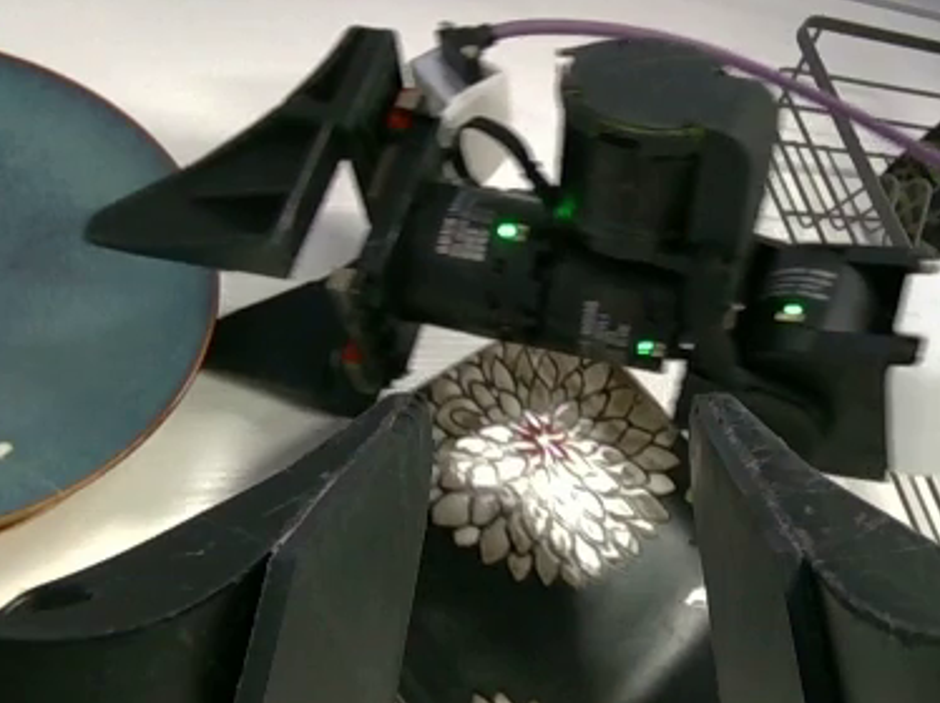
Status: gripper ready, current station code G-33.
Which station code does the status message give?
Station code G-33.
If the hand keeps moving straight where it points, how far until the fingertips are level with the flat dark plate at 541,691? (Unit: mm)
about 47 millimetres
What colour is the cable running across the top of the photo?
The cable is purple.
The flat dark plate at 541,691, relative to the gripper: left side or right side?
left
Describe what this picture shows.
A black robot arm with green lights reaches over a pale surface toward a blue plate, with a dark flower-patterned dish between the gripper fingers in the foreground and a wire rack behind.
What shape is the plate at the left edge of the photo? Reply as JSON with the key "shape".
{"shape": "round"}
